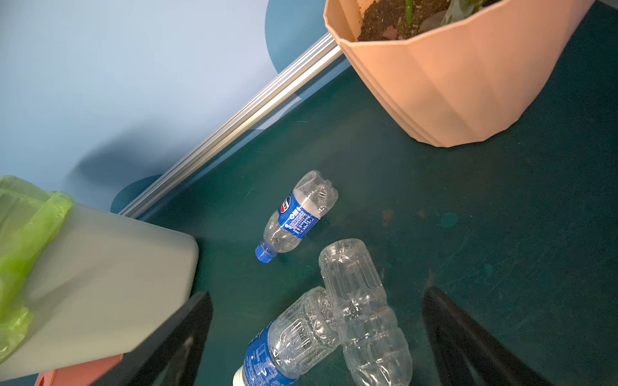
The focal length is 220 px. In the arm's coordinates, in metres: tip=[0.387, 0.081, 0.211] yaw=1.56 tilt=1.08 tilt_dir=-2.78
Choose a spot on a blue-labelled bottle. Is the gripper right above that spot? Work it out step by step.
Blue-labelled bottle: pixel (314, 196)
Spot straight below the gripper: (409, 300)
Gap right in the picture ≈ -0.089 m
Gap up in the picture ≈ 0.123 m
Picture right, in the arm's axes = (cos(yaw), sin(yaw)) = (cos(1.56), sin(1.56)) = (0.011, 1.000)
Picture up, in the arm's axes = (-sin(yaw), cos(yaw)) = (-1.000, 0.011)
Move = gap right · picture right + gap up · picture up = -0.089 · (0.011, 1.000) + 0.123 · (-1.000, 0.011) = (-0.124, -0.088) m
Goal = tip + move = (0.387, 0.081) + (-0.124, -0.088) = (0.263, -0.007) m
Length of the move = √((-0.124)² + (-0.088)²) = 0.152 m
Lined up (within 0.02 m)? 0.152 ≥ 0.02, so no
